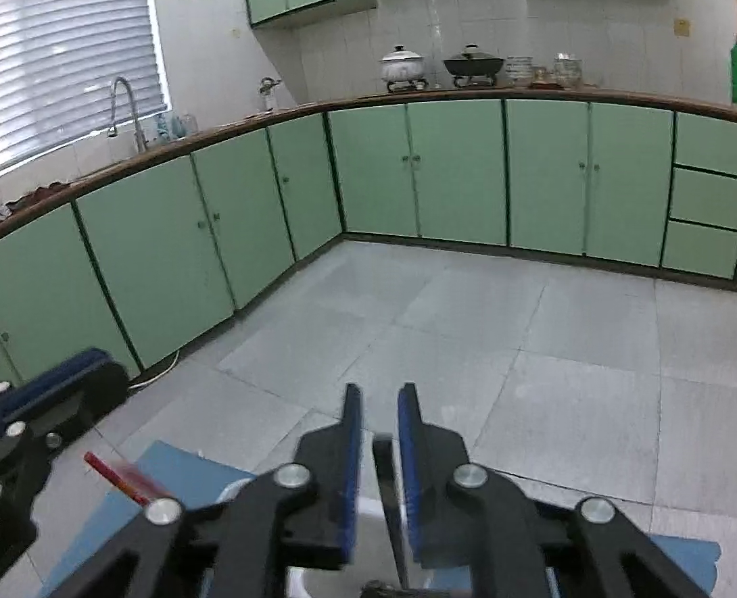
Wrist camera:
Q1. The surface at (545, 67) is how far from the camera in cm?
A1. 148 centimetres

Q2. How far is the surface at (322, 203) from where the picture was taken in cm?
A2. 207 centimetres

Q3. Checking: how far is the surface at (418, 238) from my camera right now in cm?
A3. 208 centimetres

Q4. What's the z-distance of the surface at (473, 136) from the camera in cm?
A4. 164 centimetres

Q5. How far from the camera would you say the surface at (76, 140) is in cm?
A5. 137 centimetres

